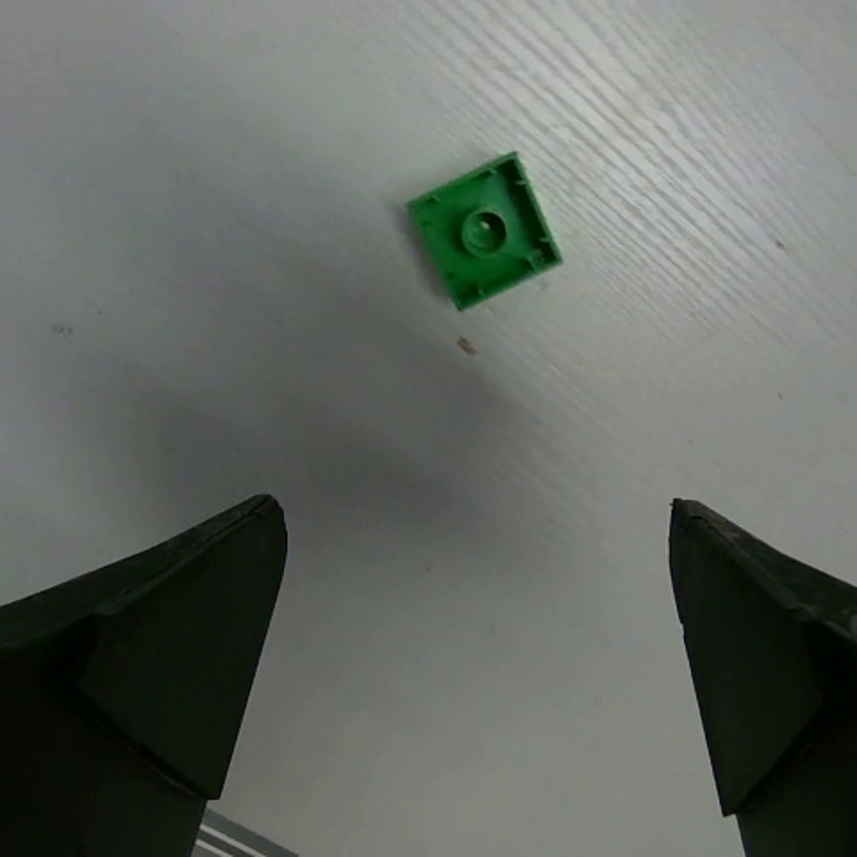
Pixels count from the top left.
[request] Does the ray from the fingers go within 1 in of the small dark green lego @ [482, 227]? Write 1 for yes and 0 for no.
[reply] 1
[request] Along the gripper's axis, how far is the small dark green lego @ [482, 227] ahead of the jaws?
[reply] around 8.2 cm
